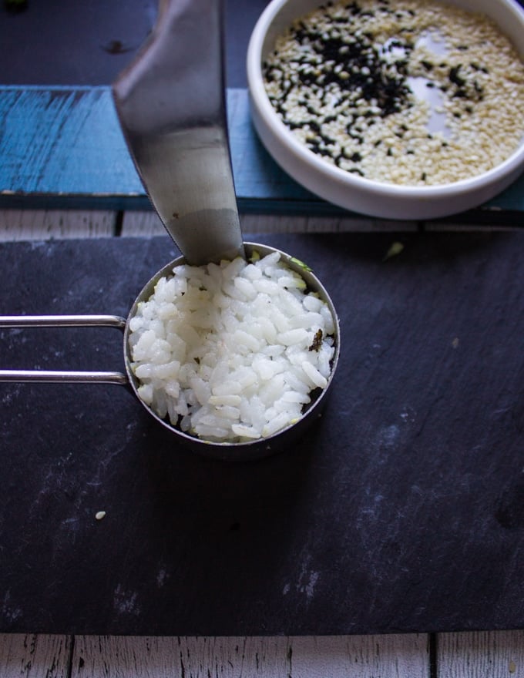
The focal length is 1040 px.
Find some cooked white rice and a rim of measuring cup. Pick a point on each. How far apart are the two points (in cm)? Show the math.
Cooked white rice: at (232, 347), depth ≈ 31.4 cm
Rim of measuring cup: at (258, 443), depth ≈ 30.3 cm
Gap in the image plane ≈ 2.9 cm
Depth gap = 31.4 − 30.3 = 1.1 cm
Straight-line distance = √(gap in the image plane² + depth gap²) = √(2.9² + 1.1²) = 3.1 cm
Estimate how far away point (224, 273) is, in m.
0.320
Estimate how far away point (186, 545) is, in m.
0.335
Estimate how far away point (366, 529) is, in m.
0.336
